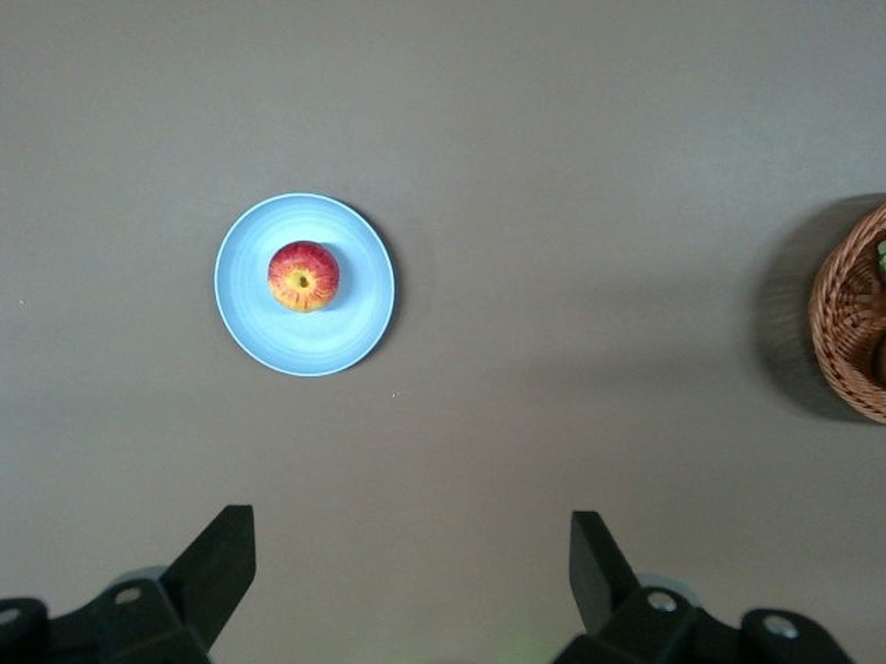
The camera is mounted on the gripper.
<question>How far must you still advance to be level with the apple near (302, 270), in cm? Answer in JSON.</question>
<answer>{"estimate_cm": 37.9}</answer>
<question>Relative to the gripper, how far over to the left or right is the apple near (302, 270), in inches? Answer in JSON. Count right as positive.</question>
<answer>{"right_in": -5.3}</answer>
